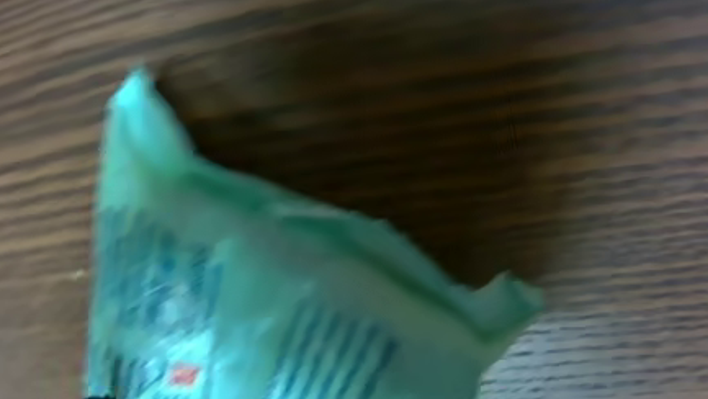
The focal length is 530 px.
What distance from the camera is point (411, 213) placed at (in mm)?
103

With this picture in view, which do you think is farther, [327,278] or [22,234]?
[22,234]

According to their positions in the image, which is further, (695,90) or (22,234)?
(22,234)

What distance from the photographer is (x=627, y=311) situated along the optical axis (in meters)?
0.106

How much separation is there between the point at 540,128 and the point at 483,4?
0.075 feet

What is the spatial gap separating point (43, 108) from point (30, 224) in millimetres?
28

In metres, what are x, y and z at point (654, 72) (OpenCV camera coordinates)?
(0.047, -0.020, 0.091)

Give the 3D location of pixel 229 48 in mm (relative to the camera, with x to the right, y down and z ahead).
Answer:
(-23, -27, 96)

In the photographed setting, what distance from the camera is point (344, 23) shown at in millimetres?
93

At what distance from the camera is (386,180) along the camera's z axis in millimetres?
102

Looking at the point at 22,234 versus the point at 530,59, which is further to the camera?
the point at 22,234

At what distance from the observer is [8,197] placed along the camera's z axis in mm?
111

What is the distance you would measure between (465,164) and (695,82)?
0.037 metres

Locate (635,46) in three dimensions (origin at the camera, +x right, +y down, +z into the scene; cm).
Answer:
(4.4, -2.4, 9.0)

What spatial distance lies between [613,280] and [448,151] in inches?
1.57

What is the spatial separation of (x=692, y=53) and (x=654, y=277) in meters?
0.039

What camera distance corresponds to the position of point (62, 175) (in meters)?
0.108

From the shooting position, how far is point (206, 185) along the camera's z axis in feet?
0.304

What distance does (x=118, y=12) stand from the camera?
95mm

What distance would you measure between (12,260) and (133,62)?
0.193 ft

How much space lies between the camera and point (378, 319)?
0.285 feet
